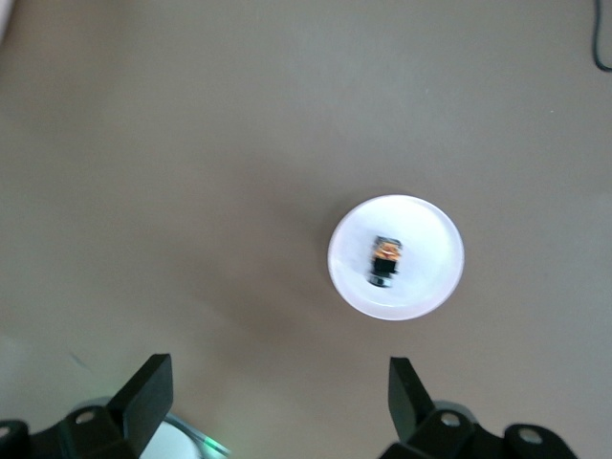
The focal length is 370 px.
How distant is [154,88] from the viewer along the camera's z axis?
51.4 centimetres

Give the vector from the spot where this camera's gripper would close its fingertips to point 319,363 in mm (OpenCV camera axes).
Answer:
(29, 154, 430)

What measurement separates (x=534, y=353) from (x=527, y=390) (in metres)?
0.07

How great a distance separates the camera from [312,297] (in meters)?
0.57

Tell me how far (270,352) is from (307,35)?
1.541ft

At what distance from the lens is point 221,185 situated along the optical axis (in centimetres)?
53.9

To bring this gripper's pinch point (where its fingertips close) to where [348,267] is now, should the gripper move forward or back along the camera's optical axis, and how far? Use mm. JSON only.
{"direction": "forward", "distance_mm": 380}

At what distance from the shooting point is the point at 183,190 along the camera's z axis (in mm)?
546

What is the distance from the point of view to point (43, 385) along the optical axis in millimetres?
662

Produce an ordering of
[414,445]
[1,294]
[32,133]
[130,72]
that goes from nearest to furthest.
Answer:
1. [414,445]
2. [130,72]
3. [32,133]
4. [1,294]

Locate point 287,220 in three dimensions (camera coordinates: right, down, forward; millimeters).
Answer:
(-31, -16, 542)

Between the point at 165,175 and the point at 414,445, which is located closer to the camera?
the point at 414,445

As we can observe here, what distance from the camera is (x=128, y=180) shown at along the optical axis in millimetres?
550

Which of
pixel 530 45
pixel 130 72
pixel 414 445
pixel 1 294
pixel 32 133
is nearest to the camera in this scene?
pixel 414 445

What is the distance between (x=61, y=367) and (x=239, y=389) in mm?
322

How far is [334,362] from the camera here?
0.59 metres

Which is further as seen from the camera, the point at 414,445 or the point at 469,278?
the point at 469,278

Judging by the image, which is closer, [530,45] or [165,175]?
[530,45]

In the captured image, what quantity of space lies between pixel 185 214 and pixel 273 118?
19.5 centimetres

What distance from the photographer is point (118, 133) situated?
21.07 inches

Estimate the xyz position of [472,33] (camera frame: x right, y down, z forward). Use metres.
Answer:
(0.206, -0.247, 0.459)

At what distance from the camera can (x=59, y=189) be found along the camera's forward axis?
565mm

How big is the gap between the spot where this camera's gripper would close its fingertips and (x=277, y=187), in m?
0.39

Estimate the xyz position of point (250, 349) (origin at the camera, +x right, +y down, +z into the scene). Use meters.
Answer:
(-0.095, 0.192, 0.600)

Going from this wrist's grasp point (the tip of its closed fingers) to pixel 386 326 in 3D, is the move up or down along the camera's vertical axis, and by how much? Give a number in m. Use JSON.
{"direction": "down", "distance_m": 0.087}

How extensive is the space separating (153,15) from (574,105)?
1.845ft

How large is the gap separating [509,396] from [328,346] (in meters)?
0.29
